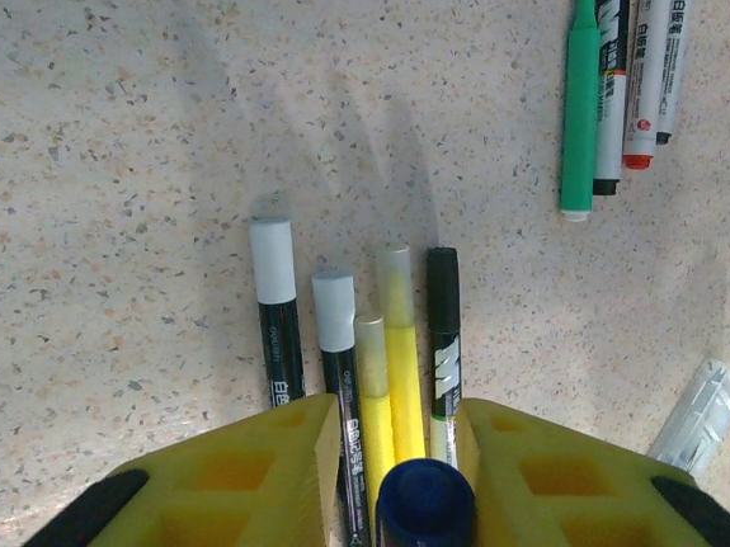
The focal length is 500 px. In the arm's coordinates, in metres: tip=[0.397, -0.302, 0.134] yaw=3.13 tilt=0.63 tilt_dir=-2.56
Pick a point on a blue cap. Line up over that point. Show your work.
Blue cap: at (423, 505)
Where the gripper would land: (396, 423)
Error right in the image ≈ -0.006 m (measured in the arm's xy plane; from this camera angle, the point appears right of the landing spot)
Error up in the image ≈ -0.005 m
Image right, in the arm's axes = (cos(yaw), sin(yaw)) = (cos(3.13), sin(3.13)) = (-1.000, 0.012)
Image up, in the arm's axes = (-sin(yaw), cos(yaw)) = (-0.012, -1.000)
Move = error right × image right + error up × image up = -0.006 × (-1.000, 0.012) + (-0.005) × (-0.012, -1.000) = (0.006, 0.005) m
Goal = tip + move = (0.397, -0.302) + (0.006, 0.005) = (0.403, -0.297) m
Length of the move = √(0.006² + 0.005²) = 0.008 m
Lined up to begin with (within 0.02 m)? 0.008 < 0.02, so yes
